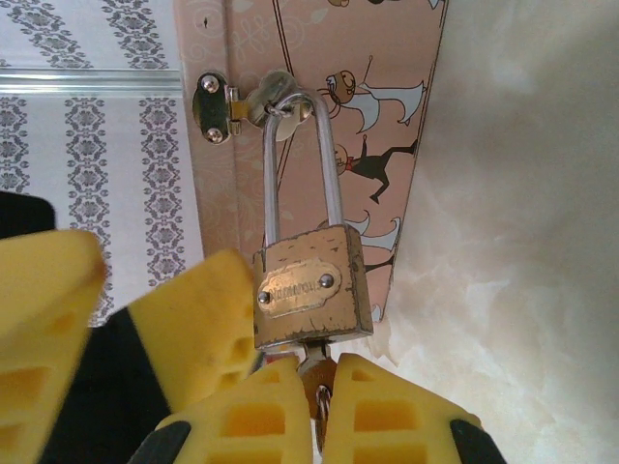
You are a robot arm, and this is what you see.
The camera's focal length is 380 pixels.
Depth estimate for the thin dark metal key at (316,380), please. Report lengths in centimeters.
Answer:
8.0 cm, roughly.
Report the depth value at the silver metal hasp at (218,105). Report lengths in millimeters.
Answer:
Roughly 119 mm.
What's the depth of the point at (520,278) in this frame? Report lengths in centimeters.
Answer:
About 10.1 cm from the camera.
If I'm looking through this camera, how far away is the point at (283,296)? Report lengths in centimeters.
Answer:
9.2 cm from the camera.
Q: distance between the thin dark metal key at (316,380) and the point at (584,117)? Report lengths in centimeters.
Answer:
Approximately 7.9 cm.
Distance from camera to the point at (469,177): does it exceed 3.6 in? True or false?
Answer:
True.
